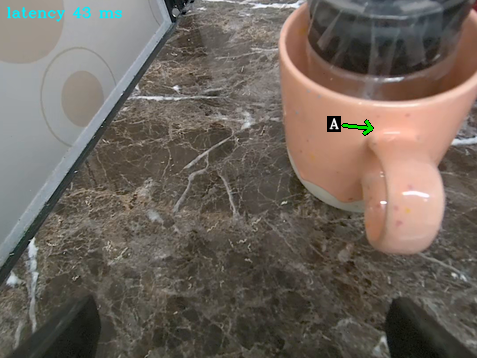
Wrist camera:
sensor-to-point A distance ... 0.115 metres
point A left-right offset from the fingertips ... right by 0.050 metres
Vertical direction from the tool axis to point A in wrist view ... up
